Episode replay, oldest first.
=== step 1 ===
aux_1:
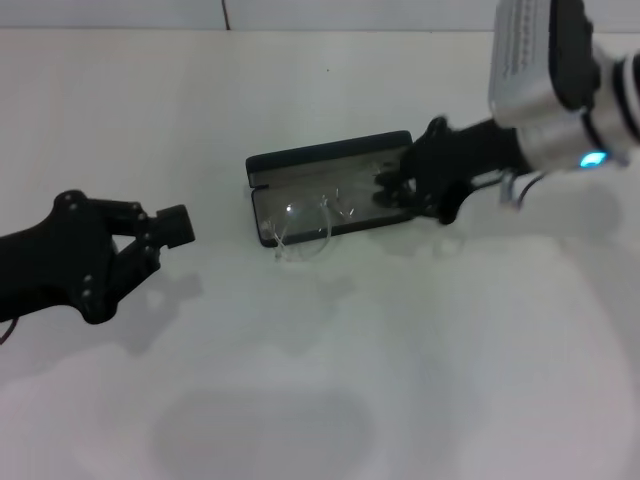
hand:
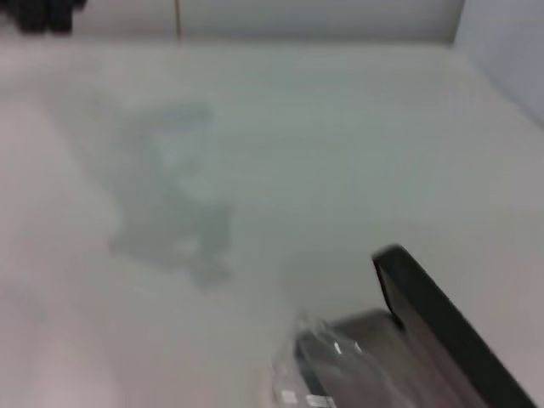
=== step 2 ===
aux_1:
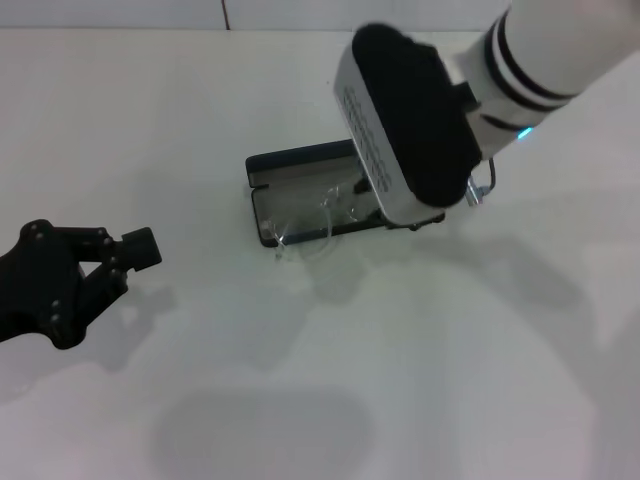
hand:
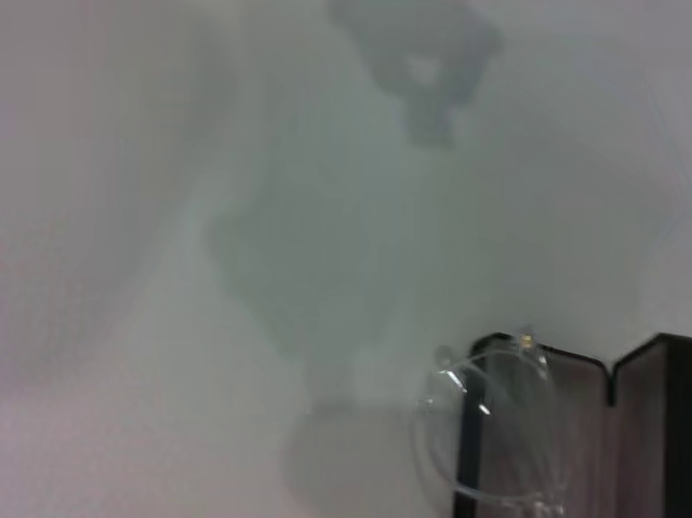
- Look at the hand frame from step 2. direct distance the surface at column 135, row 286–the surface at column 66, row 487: 0.072 m.
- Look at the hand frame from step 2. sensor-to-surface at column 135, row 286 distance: 0.247 m.
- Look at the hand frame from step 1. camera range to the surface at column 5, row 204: 0.360 m.
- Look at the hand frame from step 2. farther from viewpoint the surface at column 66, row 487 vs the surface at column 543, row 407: The surface at column 543, row 407.
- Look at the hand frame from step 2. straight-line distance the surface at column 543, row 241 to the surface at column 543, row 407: 0.084 m.
